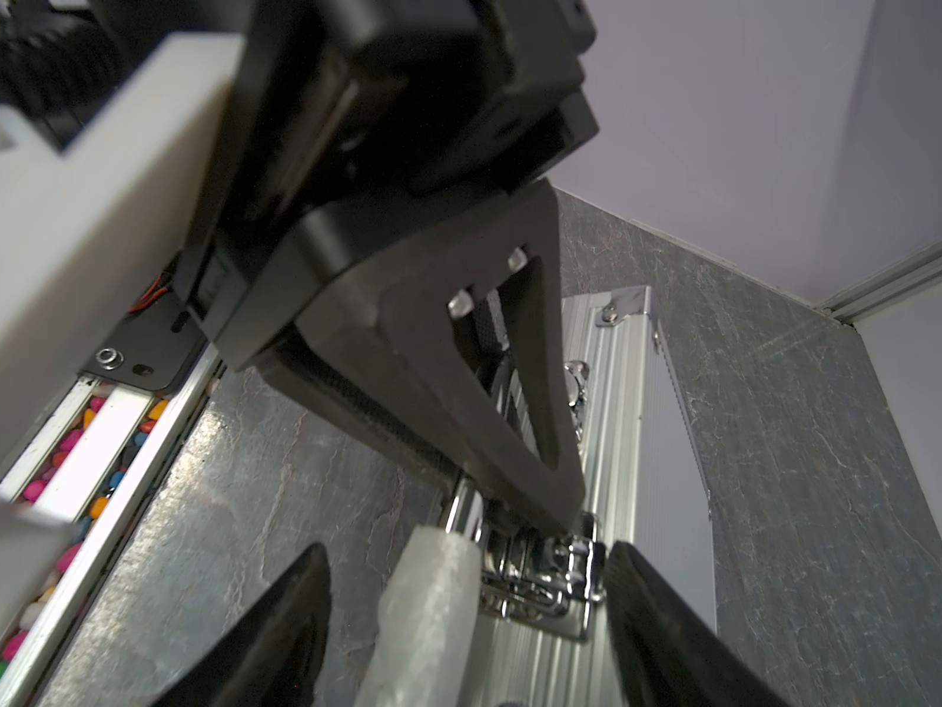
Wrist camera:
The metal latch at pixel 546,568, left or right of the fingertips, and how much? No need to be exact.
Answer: 0.02m to the right
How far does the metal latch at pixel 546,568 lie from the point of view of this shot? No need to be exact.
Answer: 0.10m
